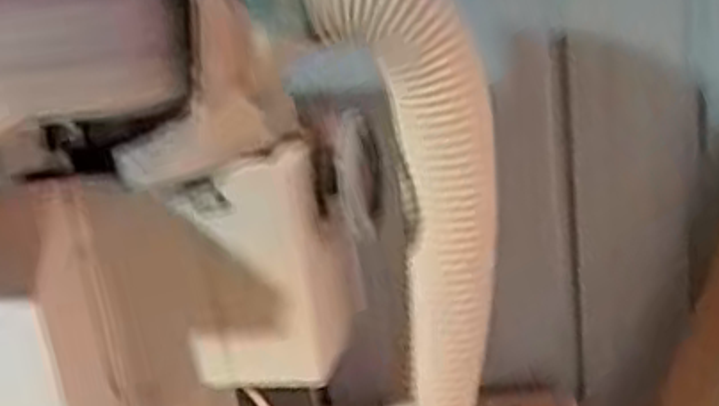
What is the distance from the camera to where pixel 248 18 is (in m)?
1.271

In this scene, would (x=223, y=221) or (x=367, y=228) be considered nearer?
(x=223, y=221)

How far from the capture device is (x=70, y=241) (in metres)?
1.314

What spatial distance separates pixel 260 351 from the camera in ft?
4.411

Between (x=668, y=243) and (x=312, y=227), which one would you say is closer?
(x=312, y=227)

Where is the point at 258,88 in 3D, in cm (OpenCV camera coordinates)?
(-12.0, -13.7, 131.0)

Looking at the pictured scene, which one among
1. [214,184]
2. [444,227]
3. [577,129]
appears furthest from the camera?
[577,129]

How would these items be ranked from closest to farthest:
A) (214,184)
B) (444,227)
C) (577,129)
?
(214,184) → (444,227) → (577,129)

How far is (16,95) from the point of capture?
129.8 centimetres

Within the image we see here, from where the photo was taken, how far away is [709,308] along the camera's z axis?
6.213 feet

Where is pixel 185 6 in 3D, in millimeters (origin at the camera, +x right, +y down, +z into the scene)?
(-198, -224, 1255)

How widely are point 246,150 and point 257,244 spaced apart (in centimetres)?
11.5

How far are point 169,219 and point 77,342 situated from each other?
7.81 inches

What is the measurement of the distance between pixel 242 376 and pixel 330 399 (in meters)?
0.662

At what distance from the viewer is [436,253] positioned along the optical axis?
141.0 cm

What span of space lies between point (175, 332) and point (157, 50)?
1.132 feet

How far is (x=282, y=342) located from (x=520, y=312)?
1.277 m

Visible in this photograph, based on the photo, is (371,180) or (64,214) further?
(371,180)

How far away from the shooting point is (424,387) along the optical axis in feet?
4.947

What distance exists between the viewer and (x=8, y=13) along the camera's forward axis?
1293mm

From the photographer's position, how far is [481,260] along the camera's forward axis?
1.427m

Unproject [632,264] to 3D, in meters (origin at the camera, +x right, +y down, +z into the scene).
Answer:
(0.618, 0.139, 2.408)

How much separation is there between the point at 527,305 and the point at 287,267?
50.95 inches
